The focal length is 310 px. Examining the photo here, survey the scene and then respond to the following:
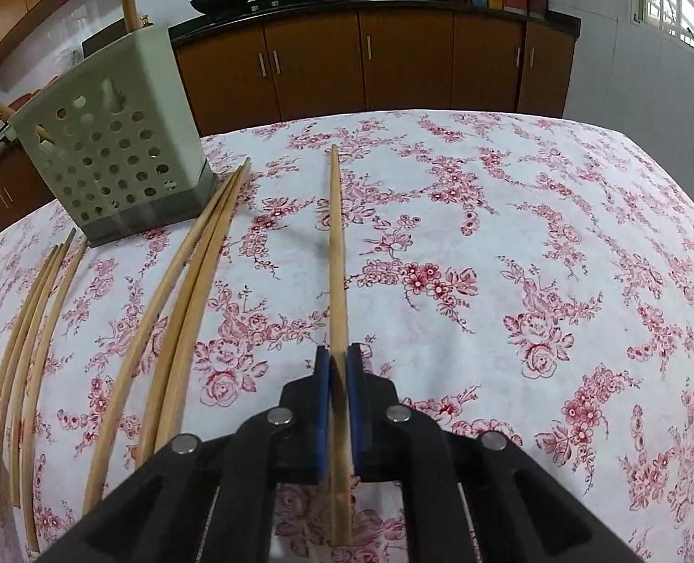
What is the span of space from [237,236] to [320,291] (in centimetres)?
7.4

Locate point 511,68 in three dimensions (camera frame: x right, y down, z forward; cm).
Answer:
(80.1, -101.9, 106.6)

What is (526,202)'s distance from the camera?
194 mm

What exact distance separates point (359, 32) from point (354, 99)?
0.316 m

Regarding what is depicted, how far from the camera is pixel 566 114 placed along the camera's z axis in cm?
123.0

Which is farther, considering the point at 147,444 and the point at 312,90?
the point at 312,90

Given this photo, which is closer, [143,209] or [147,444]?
[147,444]

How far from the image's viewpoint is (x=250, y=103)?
112.5 cm

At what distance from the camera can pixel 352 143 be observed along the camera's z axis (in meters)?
0.256

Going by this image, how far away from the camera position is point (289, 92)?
3.680 ft

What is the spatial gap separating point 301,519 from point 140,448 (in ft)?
0.262

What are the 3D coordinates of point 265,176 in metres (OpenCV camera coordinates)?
(-0.064, -0.084, 0.232)

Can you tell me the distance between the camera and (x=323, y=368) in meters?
0.105

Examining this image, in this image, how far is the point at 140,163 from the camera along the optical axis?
0.533 feet

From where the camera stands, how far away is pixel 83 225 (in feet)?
0.609

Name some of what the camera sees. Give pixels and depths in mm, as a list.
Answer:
- single chopstick (336, 253): 165 mm
- pale perforated holder (112, 164): 155 mm

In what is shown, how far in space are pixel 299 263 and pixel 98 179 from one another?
0.165 m
